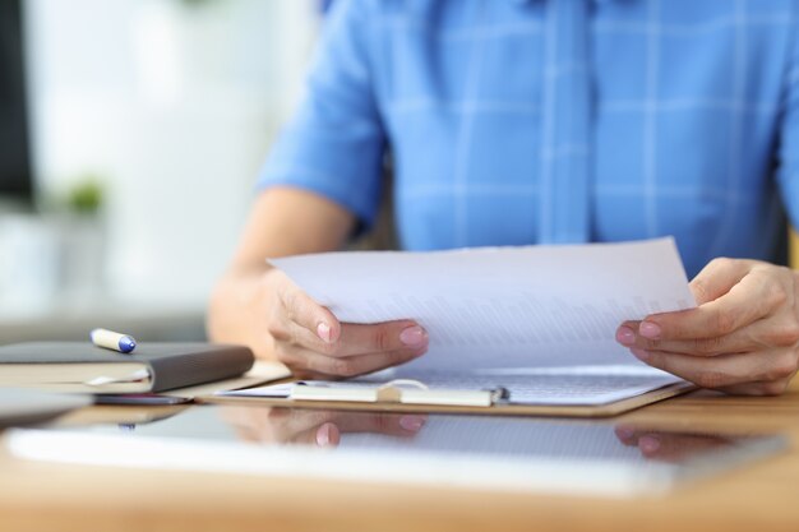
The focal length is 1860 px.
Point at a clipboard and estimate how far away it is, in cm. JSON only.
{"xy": [440, 398], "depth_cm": 94.1}
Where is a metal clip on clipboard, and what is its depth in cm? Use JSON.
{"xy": [396, 394], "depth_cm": 94.9}
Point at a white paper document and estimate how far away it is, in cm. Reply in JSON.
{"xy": [512, 311], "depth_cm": 100.7}
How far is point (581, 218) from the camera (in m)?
1.411
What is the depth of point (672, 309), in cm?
98.6
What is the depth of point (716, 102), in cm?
141.5
